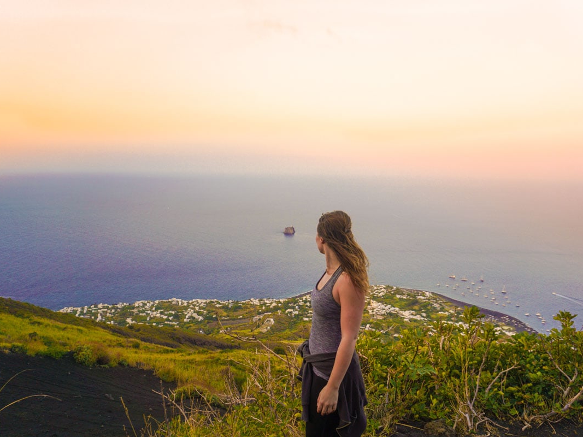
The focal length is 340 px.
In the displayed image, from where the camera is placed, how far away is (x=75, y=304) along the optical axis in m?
46.4

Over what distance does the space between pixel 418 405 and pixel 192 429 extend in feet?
6.36

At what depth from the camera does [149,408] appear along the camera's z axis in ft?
23.9

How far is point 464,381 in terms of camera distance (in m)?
2.81

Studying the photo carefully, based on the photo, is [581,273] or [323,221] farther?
[581,273]

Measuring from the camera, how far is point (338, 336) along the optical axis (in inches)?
72.9

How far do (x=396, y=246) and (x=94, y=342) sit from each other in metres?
60.2

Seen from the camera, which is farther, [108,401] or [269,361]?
[108,401]

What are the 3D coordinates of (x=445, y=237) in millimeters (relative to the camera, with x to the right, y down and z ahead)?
(33482, 4356, 71734)

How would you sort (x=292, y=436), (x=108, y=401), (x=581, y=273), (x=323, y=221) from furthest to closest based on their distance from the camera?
1. (x=581, y=273)
2. (x=108, y=401)
3. (x=292, y=436)
4. (x=323, y=221)

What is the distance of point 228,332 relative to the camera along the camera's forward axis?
264 cm

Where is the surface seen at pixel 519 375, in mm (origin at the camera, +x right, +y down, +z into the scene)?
(2093, 1443, 2992)

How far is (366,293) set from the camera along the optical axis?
1.81 m

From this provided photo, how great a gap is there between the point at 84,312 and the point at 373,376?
4699 centimetres

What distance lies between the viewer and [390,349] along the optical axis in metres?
3.17

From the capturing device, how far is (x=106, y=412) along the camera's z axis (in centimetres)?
657

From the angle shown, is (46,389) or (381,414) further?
(46,389)

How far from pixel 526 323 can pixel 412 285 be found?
52.2 feet

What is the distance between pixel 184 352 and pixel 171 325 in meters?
21.8

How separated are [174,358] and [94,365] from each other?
3.96 m

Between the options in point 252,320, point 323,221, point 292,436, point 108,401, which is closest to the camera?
point 323,221

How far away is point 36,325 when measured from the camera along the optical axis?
54.6ft

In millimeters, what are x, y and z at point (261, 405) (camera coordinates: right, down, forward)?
(-226, 1442, 2581)
